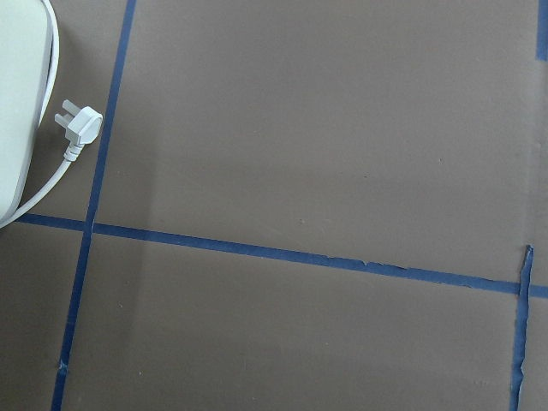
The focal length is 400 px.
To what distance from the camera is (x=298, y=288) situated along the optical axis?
1.180ft

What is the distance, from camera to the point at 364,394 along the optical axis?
1.121ft

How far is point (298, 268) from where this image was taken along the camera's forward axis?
1.187ft

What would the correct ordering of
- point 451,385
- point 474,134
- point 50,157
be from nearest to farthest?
1. point 451,385
2. point 474,134
3. point 50,157

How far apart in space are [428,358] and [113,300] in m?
0.290

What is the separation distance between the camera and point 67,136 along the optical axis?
377 mm

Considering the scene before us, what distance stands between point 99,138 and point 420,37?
32.8 cm

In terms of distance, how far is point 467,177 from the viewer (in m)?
0.354

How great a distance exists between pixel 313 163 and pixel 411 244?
0.114m

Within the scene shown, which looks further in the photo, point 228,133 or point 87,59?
point 87,59

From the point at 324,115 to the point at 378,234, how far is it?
12.2 centimetres

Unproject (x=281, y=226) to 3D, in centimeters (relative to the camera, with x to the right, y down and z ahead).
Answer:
(0.6, 1.7, 36.8)

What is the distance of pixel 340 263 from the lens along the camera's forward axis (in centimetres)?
35.8

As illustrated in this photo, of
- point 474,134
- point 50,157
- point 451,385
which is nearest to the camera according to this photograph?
point 451,385

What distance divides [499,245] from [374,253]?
0.106 metres

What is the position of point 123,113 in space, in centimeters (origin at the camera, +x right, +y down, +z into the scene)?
(-15.2, -9.5, 40.1)

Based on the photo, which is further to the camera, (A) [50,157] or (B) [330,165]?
(A) [50,157]

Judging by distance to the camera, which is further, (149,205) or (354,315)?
(149,205)

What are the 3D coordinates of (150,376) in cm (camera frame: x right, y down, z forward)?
(-11.4, 15.5, 36.5)

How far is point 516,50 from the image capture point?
36.3 cm

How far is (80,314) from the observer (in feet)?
1.248

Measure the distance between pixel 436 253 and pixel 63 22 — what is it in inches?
17.41

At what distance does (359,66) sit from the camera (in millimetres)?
379
